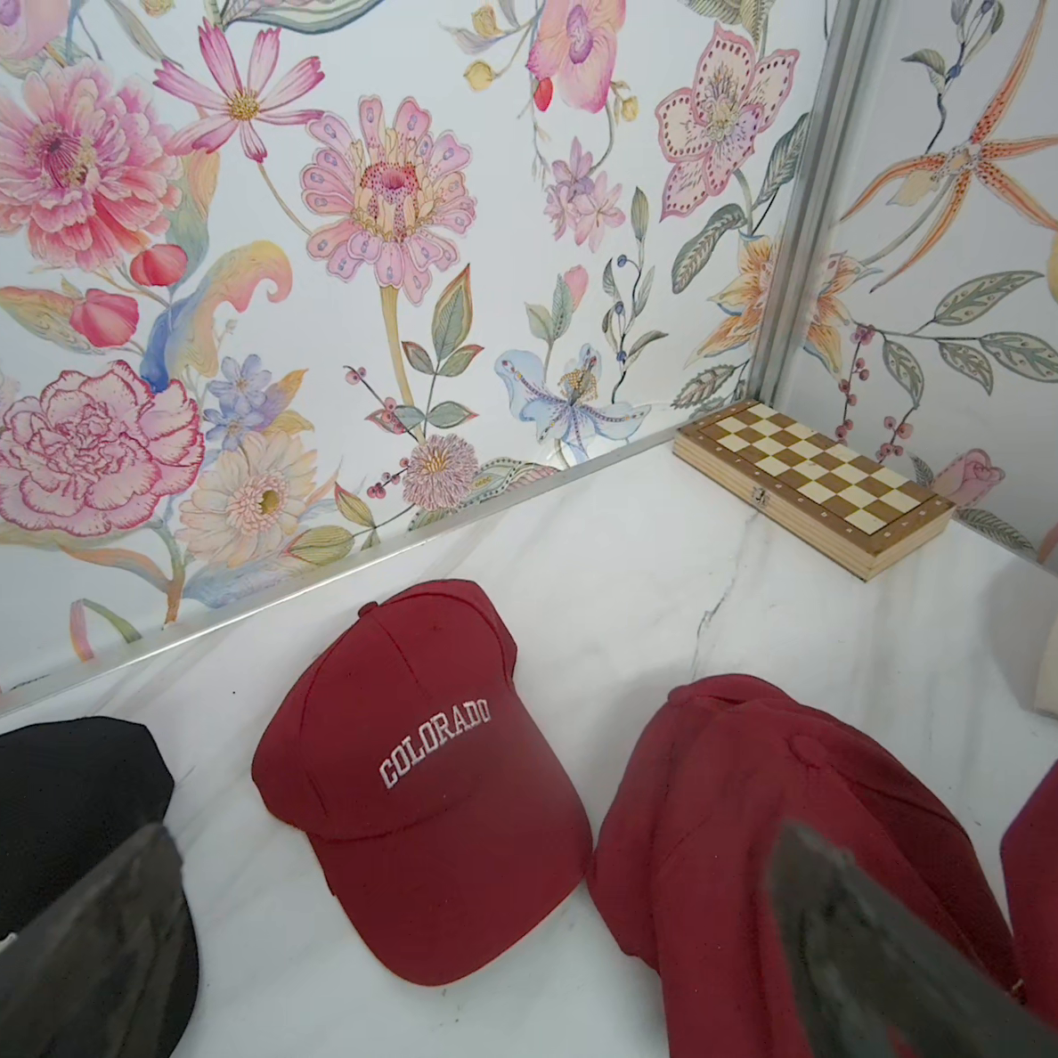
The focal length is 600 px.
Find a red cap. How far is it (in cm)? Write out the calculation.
Position in the image: (405, 759)
Edges: (320, 861), (526, 712)
Size in the image = sqrt((526 - 320)**2 + (861 - 712)**2) = 254 px
Actual size ~ 16.0 cm
Depth = focal length * actual size / size in the image = 600 * 16.0 / 254 = 37.8 cm
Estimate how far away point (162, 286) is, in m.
0.441
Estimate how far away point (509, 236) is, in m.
0.554
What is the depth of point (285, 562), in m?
0.594
